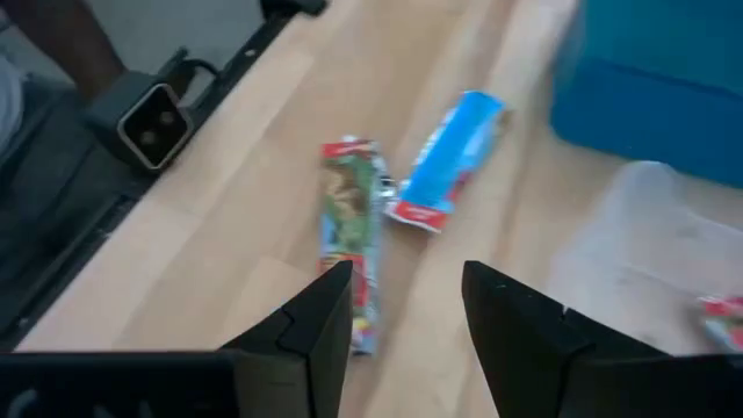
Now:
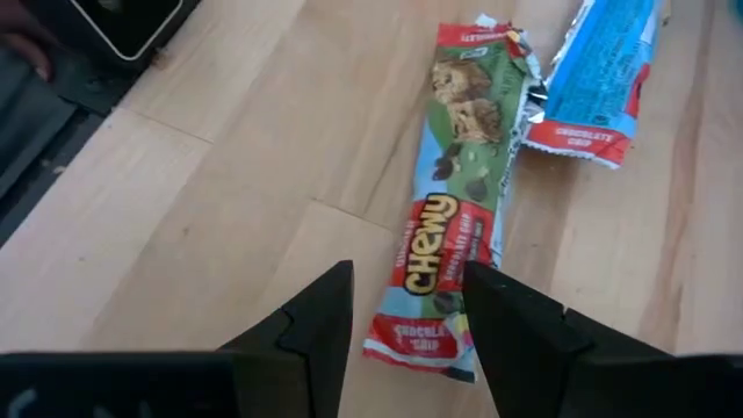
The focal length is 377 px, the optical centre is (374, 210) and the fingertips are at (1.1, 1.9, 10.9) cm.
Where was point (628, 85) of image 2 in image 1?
[452, 181]
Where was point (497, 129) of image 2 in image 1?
[363, 206]
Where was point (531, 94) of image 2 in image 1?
[382, 180]
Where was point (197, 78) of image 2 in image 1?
[195, 178]
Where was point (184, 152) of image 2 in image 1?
[183, 224]
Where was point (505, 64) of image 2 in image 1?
[364, 164]
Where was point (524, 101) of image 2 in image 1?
[377, 185]
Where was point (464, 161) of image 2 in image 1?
[345, 230]
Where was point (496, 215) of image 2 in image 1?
[366, 261]
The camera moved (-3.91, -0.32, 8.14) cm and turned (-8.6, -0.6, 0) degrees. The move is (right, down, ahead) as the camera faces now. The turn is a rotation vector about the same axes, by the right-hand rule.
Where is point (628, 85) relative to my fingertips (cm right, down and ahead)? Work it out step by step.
Same point in image 1: (452, 181)
Lens distortion: small
With the camera's turn undone = (452, 181) rotated by (8.6, 0.6, 0) degrees = (458, 123)
Disparity in x = 458 - 628 = -170 px
Pixels from centre = 458 - 374 = 84 px
Depth = (focal length · move right - pixels from centre · move ahead) / disparity = (377 · (-3.91) - 84 · 8.14) / (-170) = (-1474.07 - 683.76) / (-170) = -2157.83 / (-170) = 12.7 cm
Right of the camera = (x - centre x) · depth / focal length = (628 - 374) · 12.7 / 377 = 8.6 cm
Down from the camera = (y - centre y) · depth / focal length = (85 - 210) · 12.7 / 377 = -4.2 cm
From the fingertips = (right, down, depth) - fingertips = (8.6, -4.2, 12.7) - (1.1, 1.9, 10.9) = (7.5, -6.1, 1.8) cm
Would the fingertips close on that exact spot? no
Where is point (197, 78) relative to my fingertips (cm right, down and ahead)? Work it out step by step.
Same point in image 1: (195, 178)
Lens distortion: small
With the camera's turn undone = (195, 178) rotated by (8.6, 0.6, 0) degrees = (196, 120)
Disparity in y = 120 - 78 = 42 px
Pixels from centre = 120 - 210 = -90 px
Depth = (focal length · move down - pixels from centre · move ahead) / disparity = (377 · (-0.32) - (-90) · 8.14) / 42 = (-120.64 - (-732.6)) / 42 = 611.96 / 42 = 14.6 cm
Right of the camera = (x - centre x) · depth / focal length = (197 - 374) · 14.6 / 377 = -6.9 cm
Down from the camera = (y - centre y) · depth / focal length = (78 - 210) · 14.6 / 377 = -5.1 cm
From the fingertips = (right, down, depth) - fingertips = (-6.9, -5.1, 14.6) - (1.1, 1.9, 10.9) = (-8.0, -7.0, 3.7) cm
Would the fingertips close on that exact spot? no
